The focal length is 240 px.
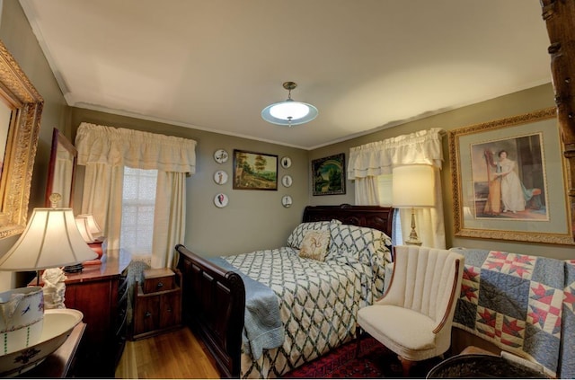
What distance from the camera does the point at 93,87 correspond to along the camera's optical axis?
2.15m

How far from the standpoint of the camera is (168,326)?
2.53 m

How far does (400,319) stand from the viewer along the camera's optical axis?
186cm

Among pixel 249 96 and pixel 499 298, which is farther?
pixel 249 96

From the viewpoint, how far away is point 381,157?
3.08m

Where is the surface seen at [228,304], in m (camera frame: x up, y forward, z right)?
(-0.83, 1.75, -0.43)

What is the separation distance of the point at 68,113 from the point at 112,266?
5.42 ft

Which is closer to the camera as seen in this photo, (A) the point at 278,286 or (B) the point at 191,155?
(A) the point at 278,286

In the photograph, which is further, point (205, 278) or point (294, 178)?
point (294, 178)

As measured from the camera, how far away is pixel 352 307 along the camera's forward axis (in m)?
2.36

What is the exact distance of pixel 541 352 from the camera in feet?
4.91

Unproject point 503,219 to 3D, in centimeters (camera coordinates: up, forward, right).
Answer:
(-27, 220, 197)

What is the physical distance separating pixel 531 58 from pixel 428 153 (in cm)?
107

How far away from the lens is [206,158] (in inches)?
129

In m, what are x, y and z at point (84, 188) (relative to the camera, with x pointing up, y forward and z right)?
(0.02, 2.47, -2.08)

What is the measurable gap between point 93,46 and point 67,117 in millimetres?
1183

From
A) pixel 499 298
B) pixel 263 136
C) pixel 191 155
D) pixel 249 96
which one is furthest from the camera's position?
pixel 263 136

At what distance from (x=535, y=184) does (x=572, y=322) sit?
1106 mm

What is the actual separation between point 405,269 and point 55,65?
3.25 metres

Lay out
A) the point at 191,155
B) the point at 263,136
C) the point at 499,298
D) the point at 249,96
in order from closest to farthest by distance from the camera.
1. the point at 499,298
2. the point at 249,96
3. the point at 191,155
4. the point at 263,136

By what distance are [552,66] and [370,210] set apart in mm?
2783

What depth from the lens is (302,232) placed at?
3.62 m

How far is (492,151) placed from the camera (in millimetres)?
2283
